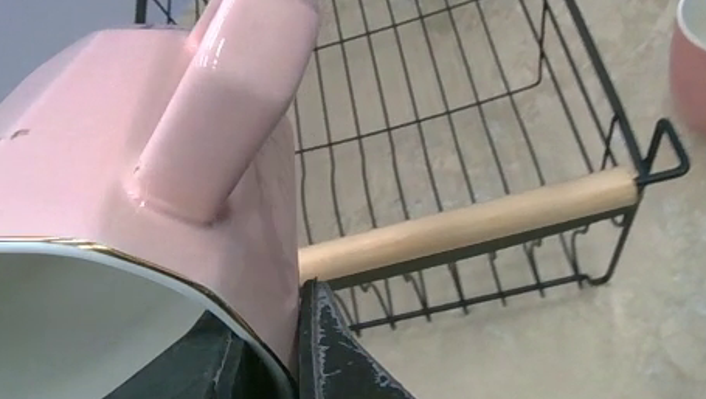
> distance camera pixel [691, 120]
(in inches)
20.4in
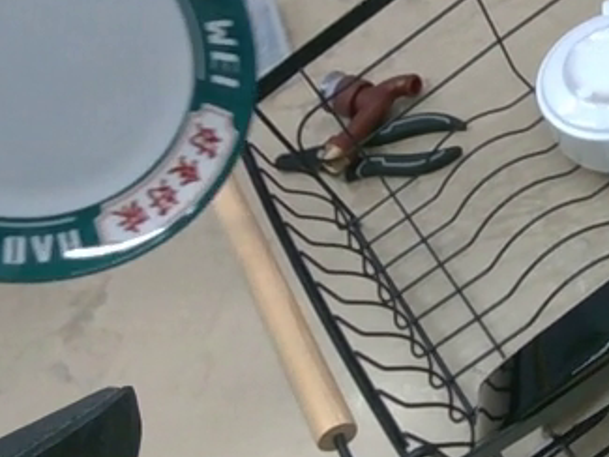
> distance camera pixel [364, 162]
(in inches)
26.2in
